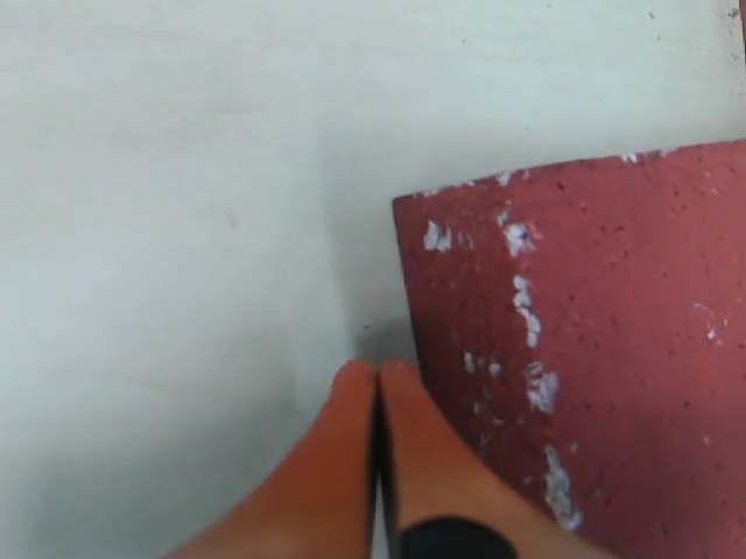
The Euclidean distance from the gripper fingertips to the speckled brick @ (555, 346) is 4 cm.
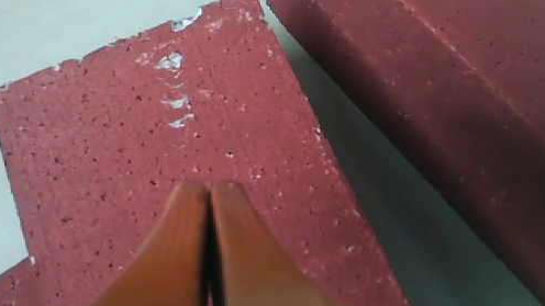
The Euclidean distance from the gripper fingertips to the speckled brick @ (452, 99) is 15 cm.
